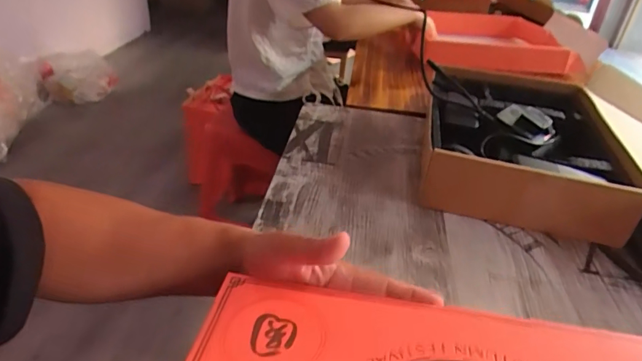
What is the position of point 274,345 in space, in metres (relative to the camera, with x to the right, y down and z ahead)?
(-0.031, 0.111, 0.311)

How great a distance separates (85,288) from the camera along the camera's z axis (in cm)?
38.9

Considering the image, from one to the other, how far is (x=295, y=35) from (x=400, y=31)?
298 millimetres

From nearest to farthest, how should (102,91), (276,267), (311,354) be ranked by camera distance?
(311,354)
(276,267)
(102,91)

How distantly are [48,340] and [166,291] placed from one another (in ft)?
3.429

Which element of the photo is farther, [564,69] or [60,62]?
[60,62]

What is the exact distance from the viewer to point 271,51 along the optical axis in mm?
1158

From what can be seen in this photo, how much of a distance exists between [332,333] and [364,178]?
1.200 ft

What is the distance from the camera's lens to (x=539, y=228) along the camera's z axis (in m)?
0.587

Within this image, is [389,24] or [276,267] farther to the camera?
[389,24]

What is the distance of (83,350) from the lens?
1.206m

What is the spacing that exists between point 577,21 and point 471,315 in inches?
60.08

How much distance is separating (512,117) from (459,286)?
0.335 m

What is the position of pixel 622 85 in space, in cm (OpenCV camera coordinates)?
(54.0, -16.9, 81.5)

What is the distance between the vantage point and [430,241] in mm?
546

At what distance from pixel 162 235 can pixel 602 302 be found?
0.456 m

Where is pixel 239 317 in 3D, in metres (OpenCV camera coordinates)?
(-0.058, 0.097, 0.330)

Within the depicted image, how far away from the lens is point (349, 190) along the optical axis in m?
0.636

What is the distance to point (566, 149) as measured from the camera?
2.300ft

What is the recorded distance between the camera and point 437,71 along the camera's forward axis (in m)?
0.853

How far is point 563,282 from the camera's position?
0.513 metres

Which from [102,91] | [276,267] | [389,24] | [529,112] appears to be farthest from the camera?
[102,91]

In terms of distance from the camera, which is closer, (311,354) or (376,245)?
(311,354)
